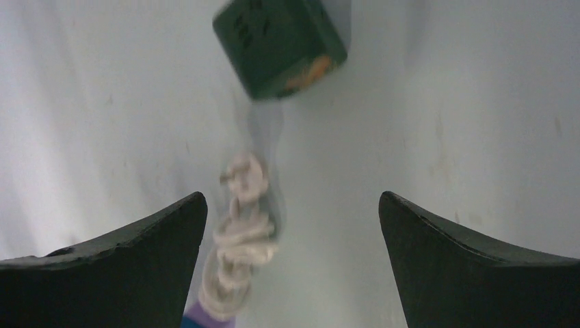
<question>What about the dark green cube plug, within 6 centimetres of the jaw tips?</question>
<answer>no</answer>
